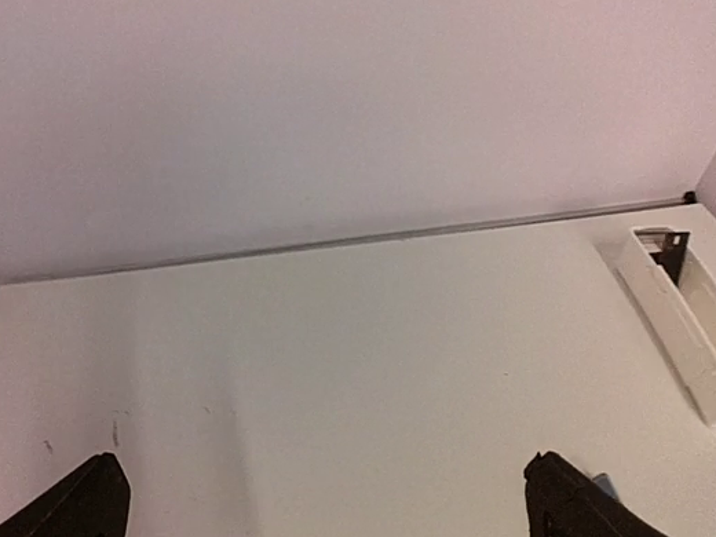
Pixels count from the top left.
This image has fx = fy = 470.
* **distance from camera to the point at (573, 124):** 53.4 centimeters
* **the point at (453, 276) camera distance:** 51.5 centimeters
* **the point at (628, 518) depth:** 6.6 centimeters
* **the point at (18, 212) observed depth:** 38.5 centimeters
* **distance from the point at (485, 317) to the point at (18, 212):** 49.4 centimeters
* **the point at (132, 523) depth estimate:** 29.5 centimeters
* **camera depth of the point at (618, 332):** 48.6 centimeters
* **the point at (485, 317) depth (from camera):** 47.9 centimeters
